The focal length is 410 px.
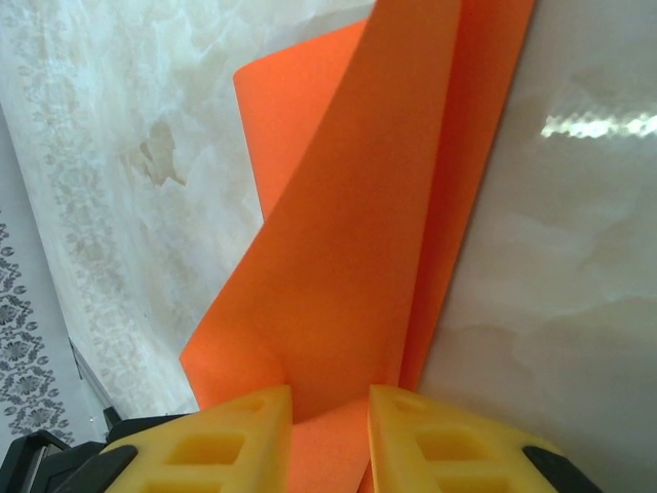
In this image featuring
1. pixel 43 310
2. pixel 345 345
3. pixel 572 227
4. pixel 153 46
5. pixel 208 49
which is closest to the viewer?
pixel 572 227

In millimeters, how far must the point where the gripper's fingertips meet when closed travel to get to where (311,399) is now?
7

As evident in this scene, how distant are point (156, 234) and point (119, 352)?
20.7cm

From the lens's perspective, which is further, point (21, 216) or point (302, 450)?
point (21, 216)

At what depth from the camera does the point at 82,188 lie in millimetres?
297

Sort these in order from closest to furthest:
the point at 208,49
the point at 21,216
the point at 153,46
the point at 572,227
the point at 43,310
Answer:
the point at 572,227 < the point at 208,49 < the point at 153,46 < the point at 21,216 < the point at 43,310

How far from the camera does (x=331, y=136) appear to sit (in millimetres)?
75

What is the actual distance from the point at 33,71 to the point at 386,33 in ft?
1.22

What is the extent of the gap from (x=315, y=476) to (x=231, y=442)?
56mm

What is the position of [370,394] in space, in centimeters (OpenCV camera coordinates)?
(0.9, 3.1, 8.8)

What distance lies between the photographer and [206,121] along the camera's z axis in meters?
0.14

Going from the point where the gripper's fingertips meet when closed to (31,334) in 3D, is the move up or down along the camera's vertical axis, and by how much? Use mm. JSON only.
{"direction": "down", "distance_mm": 92}

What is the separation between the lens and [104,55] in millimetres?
193

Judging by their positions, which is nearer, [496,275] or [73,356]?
[496,275]

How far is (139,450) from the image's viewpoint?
0.06 metres

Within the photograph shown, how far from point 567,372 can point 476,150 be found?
0.133 feet

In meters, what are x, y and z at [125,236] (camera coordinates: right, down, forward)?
(-0.124, -0.009, 0.245)

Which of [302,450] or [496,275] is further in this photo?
[302,450]

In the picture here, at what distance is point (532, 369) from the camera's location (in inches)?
2.84

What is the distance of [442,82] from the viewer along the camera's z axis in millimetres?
64

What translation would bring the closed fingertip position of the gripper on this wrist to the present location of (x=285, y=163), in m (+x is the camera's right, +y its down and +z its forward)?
(-0.011, -0.057, 0.007)

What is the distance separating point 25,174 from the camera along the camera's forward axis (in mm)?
515

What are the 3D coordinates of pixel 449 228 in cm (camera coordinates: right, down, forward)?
(2.2, -0.4, 7.3)

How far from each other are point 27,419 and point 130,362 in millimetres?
478

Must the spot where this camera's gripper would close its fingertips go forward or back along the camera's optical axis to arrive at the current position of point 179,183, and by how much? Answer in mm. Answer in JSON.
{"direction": "forward", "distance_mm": 73}

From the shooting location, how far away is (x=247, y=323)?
0.308ft

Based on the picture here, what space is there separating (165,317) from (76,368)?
0.57 metres
